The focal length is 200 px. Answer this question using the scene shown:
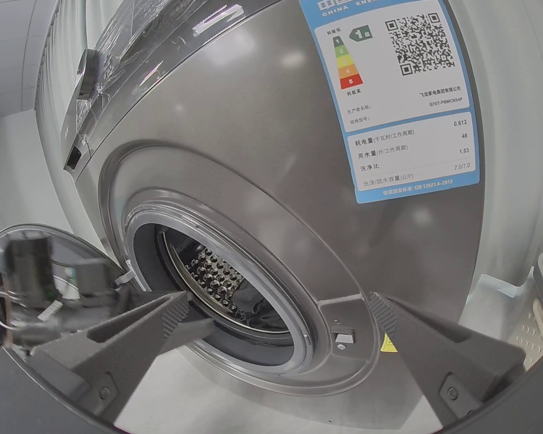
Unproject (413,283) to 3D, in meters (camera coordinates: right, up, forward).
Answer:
(0.090, -0.045, 0.109)

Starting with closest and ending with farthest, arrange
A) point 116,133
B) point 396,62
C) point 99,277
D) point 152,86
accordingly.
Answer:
point 396,62, point 152,86, point 116,133, point 99,277

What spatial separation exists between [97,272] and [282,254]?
36.4 centimetres

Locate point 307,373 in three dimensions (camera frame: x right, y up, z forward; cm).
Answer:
(4.9, -21.9, 23.8)

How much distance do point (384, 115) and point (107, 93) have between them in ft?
0.76

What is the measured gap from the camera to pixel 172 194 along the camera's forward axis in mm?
176

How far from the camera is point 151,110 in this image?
0.13 metres

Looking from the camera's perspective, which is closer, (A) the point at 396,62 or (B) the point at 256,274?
(A) the point at 396,62

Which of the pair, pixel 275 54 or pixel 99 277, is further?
pixel 99 277

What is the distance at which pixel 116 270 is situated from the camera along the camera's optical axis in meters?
0.33

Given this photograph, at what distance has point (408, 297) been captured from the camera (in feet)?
0.38

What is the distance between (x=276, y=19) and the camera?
0.07 meters

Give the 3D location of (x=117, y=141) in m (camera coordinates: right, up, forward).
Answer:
(-0.161, 0.075, 0.166)

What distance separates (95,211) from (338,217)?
41.8 cm

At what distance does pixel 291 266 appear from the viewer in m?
0.15

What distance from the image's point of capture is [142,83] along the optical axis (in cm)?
11.8

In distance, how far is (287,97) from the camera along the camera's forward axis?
8.9cm

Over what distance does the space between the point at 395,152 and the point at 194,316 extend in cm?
45.2

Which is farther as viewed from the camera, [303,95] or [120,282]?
[120,282]

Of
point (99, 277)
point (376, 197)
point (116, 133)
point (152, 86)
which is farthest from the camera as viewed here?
point (99, 277)

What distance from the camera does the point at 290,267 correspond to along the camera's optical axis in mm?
155

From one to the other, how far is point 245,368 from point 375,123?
40.7cm

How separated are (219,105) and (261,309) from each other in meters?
0.39
